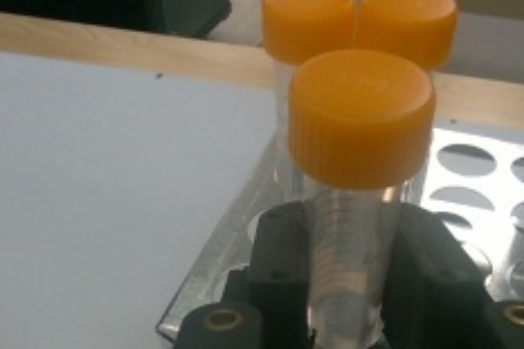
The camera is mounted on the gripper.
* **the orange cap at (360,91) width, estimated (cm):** 1.7
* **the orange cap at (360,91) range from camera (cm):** 5.9
